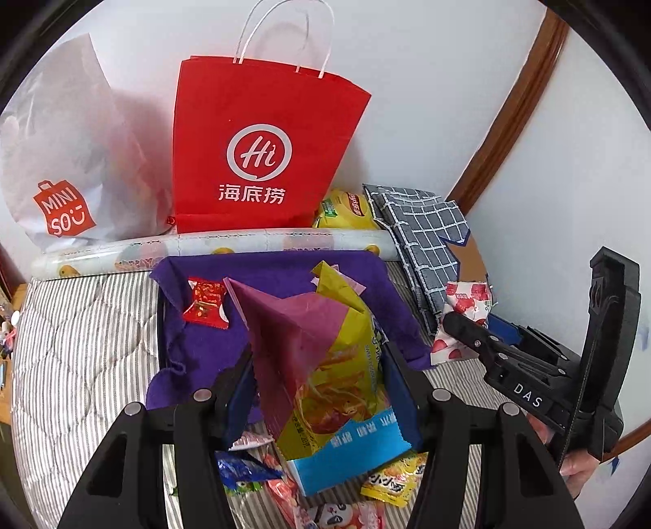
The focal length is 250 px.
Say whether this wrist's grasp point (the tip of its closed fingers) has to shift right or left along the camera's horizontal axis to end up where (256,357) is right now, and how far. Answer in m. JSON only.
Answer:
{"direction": "left", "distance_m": 0.027}

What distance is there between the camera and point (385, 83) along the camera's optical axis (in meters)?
0.329

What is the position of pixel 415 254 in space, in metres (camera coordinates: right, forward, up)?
(0.156, 0.394, 0.047)

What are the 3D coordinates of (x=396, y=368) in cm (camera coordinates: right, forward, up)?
(3.0, 9.3, -3.5)

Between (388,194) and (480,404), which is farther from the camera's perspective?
(388,194)

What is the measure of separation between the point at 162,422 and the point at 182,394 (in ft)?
0.592

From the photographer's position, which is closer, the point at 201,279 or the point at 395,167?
the point at 201,279

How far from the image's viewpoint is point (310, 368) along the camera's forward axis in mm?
97

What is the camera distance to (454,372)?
357mm

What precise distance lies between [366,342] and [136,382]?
0.862 feet

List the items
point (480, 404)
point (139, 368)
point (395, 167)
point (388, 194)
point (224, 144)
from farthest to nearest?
point (395, 167)
point (388, 194)
point (480, 404)
point (224, 144)
point (139, 368)

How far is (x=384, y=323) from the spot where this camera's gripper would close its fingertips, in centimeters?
24.6

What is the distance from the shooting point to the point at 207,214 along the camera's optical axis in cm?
33.1

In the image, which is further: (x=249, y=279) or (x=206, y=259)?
(x=249, y=279)

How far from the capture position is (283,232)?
13.87 inches

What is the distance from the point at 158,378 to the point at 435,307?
38.9cm

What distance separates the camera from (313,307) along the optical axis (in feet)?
0.344

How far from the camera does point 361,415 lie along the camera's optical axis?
0.106 meters

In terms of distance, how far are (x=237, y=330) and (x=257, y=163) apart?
0.695 feet

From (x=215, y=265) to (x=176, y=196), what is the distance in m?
0.114

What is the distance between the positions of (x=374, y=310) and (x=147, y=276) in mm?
337

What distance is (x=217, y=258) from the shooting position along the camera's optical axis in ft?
1.015

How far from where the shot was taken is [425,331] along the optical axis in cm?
39.6

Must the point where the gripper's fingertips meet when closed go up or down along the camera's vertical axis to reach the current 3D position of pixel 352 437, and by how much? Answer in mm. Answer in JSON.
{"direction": "down", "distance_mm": 108}

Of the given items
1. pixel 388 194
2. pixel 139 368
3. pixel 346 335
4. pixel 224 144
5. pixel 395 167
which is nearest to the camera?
pixel 346 335

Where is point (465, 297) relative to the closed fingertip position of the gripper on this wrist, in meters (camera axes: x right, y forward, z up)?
(0.113, 0.042, 0.023)

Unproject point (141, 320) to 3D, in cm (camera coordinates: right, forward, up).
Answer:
(-22.5, 25.2, -4.7)
